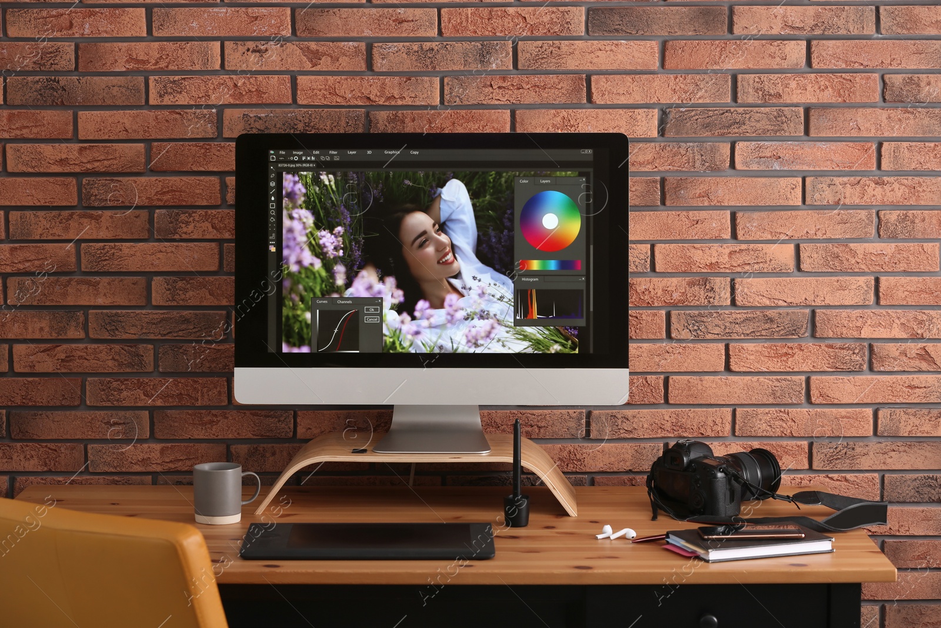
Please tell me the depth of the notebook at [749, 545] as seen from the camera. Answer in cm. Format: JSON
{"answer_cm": 120}

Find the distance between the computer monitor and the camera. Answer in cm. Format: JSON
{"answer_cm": 141}

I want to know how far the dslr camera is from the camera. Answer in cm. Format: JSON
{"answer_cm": 133}

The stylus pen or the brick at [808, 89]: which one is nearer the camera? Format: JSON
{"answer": "stylus pen"}

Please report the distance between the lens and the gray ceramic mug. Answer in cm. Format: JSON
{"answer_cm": 134}

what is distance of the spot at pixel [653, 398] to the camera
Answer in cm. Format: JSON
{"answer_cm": 163}

